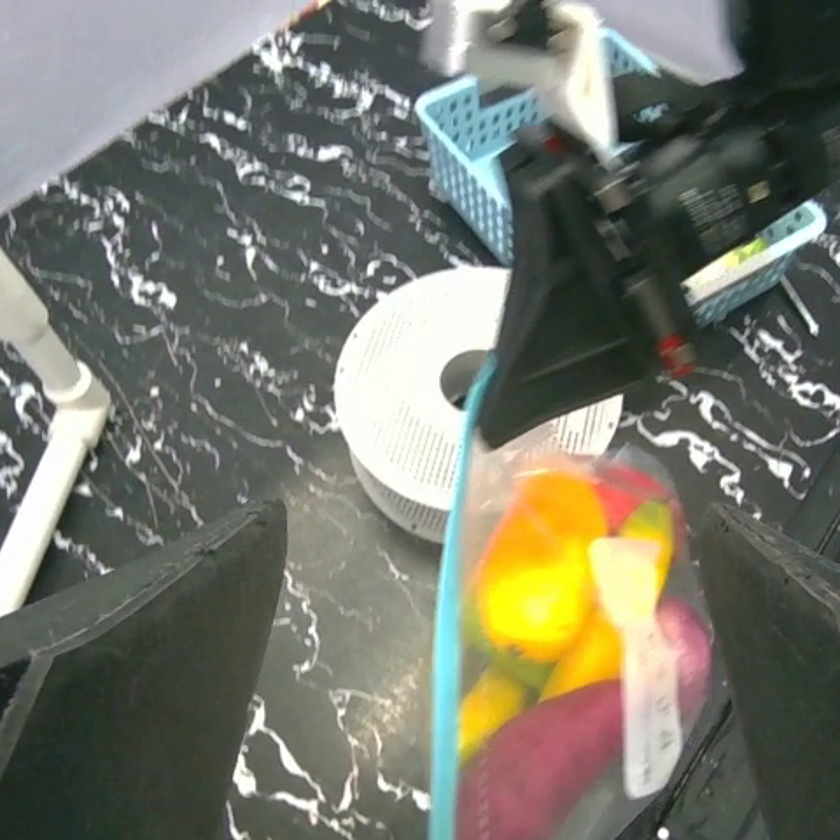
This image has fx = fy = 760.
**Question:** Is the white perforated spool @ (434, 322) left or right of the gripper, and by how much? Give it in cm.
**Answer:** Just about 4.6 cm left.

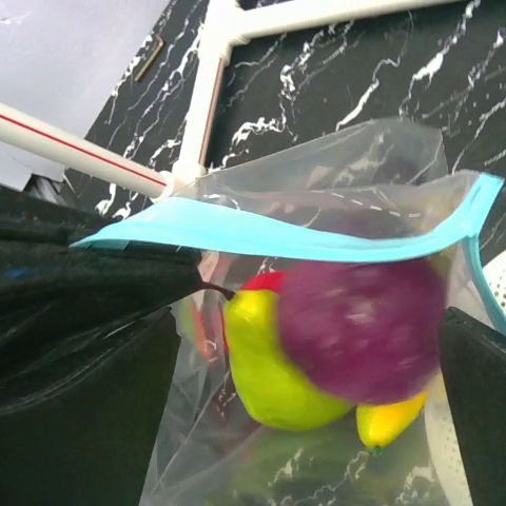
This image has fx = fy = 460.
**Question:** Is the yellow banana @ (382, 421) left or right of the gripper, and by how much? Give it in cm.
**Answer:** Just about 3.4 cm right.

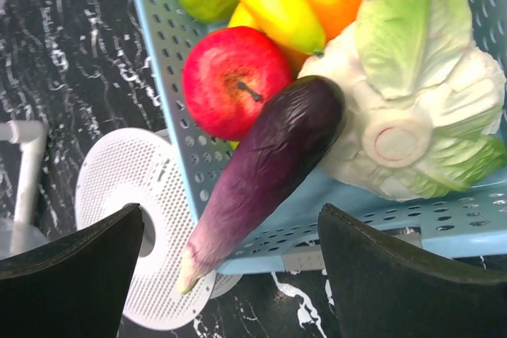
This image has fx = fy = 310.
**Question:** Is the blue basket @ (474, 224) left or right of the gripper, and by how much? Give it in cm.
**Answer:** Just about 12.6 cm right.

